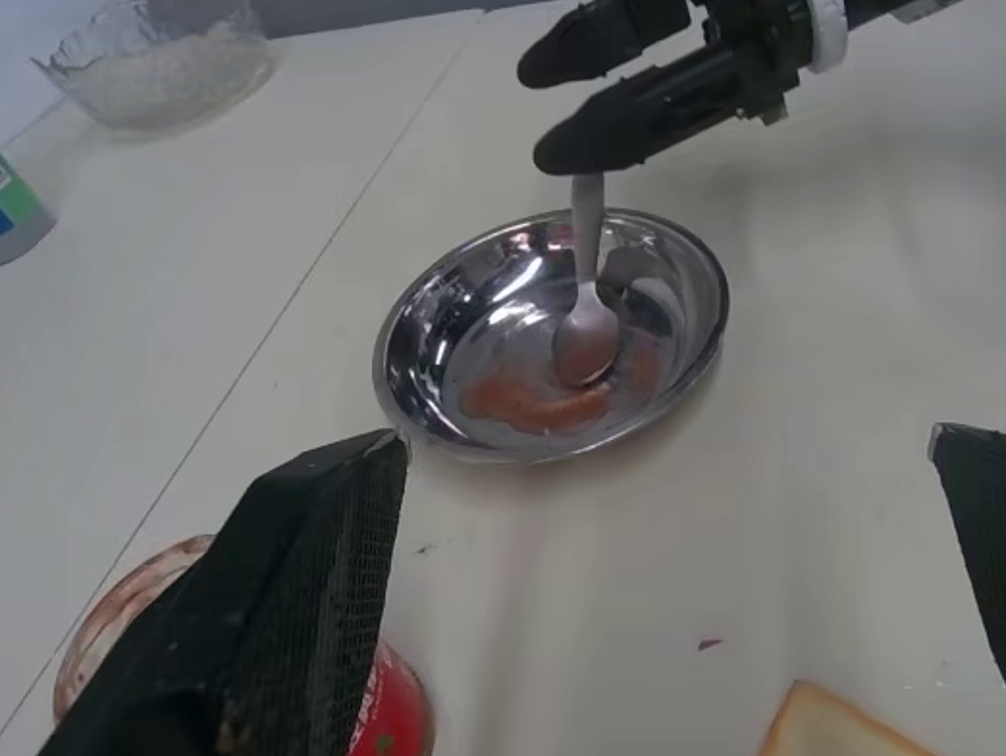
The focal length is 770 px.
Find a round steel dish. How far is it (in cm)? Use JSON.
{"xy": [478, 317], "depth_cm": 33.2}
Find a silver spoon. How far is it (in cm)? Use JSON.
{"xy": [590, 332], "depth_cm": 31.4}
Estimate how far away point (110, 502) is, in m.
0.316
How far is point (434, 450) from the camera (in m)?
0.296
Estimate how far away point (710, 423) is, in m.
0.276
